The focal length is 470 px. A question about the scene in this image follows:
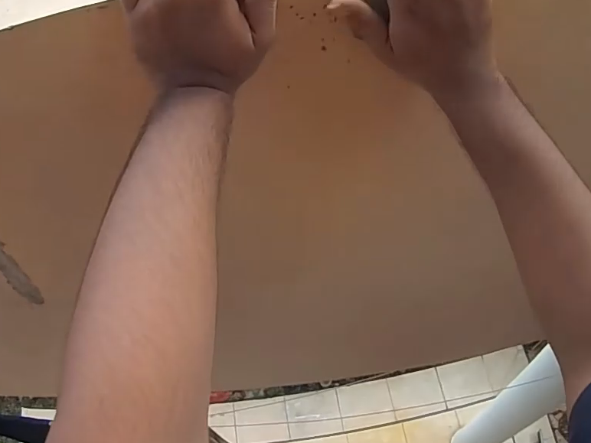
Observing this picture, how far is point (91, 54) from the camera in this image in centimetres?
33.3

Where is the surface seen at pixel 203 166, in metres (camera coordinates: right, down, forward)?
(-0.055, -0.033, 0.276)

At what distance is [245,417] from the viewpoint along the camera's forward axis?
3.484 metres

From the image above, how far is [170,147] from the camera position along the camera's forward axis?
0.275m

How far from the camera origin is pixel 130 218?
244 millimetres

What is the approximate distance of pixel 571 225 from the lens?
290 millimetres

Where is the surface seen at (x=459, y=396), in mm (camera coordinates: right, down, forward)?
(1245, 1374, 3301)

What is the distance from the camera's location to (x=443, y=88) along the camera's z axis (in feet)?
1.100

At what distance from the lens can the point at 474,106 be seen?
0.326 m

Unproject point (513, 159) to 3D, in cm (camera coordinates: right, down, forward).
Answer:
(16.0, -4.4, 31.6)

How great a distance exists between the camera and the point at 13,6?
1.078 ft

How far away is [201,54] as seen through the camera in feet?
1.016
